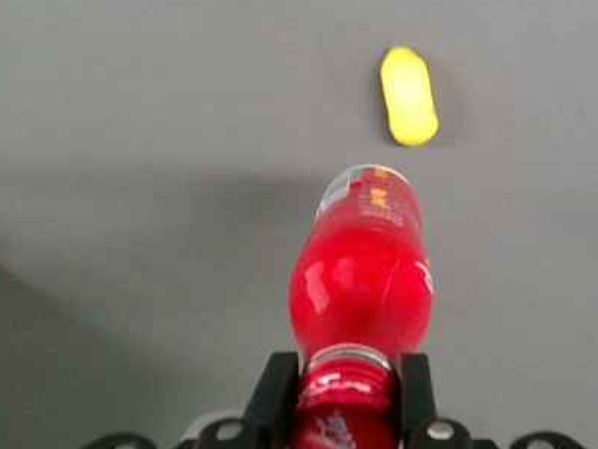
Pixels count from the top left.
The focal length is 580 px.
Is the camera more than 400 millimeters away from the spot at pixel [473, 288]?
Yes.

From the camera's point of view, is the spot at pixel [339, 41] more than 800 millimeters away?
No.

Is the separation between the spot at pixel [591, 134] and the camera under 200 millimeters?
No.

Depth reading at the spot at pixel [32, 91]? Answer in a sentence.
The distance between the camera and the spot at pixel [32, 91] comes out to 561 millimeters.

